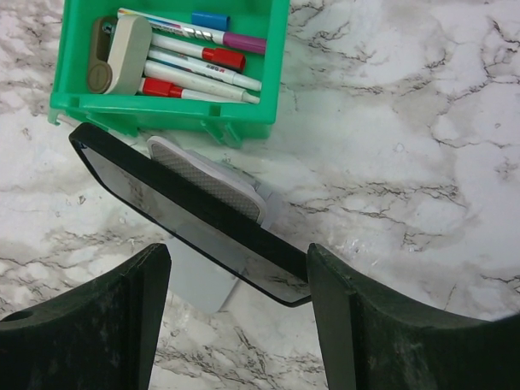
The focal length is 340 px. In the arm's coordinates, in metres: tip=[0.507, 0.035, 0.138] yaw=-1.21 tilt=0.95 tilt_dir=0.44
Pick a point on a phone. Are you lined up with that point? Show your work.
Phone: at (213, 228)
Spot straight below the gripper: (238, 250)
Gap right in the image ~ -0.011 m
Gap up in the image ~ 0.011 m
Image right, in the arm's axes = (cos(yaw), sin(yaw)) = (cos(-1.21), sin(-1.21)) = (0.353, -0.936)
Image up, in the arm's axes = (-sin(yaw), cos(yaw)) = (0.936, 0.353)
Move = gap right * image right + gap up * image up = -0.011 * (0.353, -0.936) + 0.011 * (0.936, 0.353) = (0.006, 0.014) m
New position = tip + move = (0.507, 0.035) + (0.006, 0.014) = (0.513, 0.049) m
Distance to move = sqrt(0.006**2 + 0.014**2) = 0.015 m
Lined up (within 0.02 m)? 0.015 < 0.02, so yes
